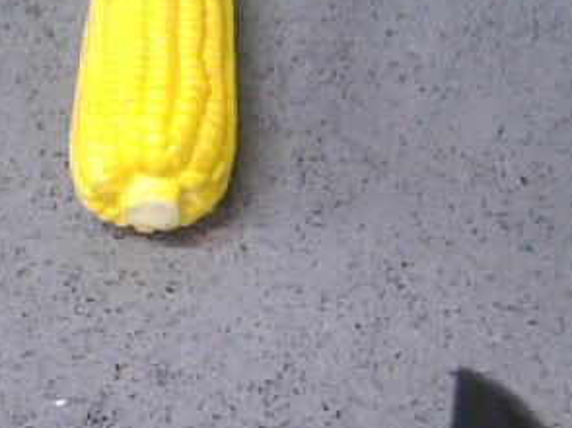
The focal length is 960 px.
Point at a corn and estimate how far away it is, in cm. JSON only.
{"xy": [154, 133], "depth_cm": 27.4}
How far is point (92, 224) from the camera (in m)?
0.308
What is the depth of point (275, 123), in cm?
33.0
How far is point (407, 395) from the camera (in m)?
0.276
